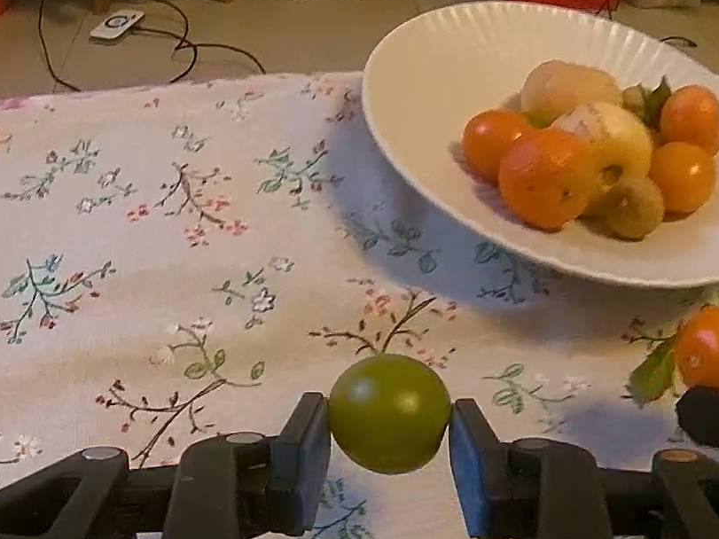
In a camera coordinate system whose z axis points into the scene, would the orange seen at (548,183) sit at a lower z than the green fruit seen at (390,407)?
no
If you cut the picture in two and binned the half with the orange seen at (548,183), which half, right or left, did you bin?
right
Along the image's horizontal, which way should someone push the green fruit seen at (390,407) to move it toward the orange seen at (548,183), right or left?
right
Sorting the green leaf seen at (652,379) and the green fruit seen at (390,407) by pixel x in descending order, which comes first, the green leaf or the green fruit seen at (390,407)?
the green leaf
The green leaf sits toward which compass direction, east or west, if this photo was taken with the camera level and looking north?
east
